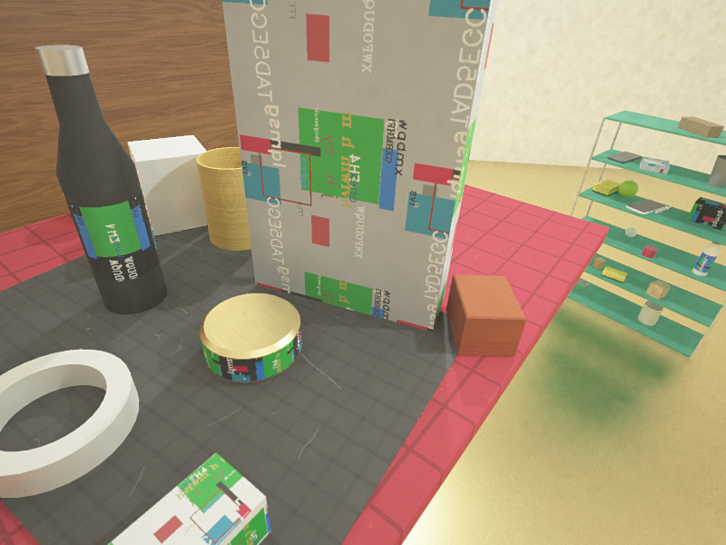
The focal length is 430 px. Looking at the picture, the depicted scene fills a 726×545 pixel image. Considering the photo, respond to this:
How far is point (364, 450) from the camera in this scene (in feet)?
1.018

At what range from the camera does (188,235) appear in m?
0.557

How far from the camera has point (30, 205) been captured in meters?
0.707

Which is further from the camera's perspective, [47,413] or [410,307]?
[410,307]

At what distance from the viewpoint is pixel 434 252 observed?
37.5cm

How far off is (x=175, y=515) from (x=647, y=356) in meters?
1.890

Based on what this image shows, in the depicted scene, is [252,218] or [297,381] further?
[252,218]

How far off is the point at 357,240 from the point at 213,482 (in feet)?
0.744

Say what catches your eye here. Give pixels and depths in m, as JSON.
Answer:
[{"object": "block", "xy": [485, 315], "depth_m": 0.376}, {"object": "box", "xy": [170, 183], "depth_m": 0.529}, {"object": "bottle", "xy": [102, 189], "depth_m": 0.354}]

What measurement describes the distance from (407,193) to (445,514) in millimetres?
1065

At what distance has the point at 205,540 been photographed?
219mm

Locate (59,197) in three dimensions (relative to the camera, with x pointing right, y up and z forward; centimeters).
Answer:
(-52.0, 12.8, 73.7)

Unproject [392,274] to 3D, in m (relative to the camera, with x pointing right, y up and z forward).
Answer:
(0.028, -0.002, 0.402)

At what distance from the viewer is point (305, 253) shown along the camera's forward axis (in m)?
0.426

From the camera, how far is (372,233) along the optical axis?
38.7 centimetres

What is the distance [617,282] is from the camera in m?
1.805

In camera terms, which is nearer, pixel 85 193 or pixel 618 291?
pixel 85 193

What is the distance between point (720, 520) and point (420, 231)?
4.557ft
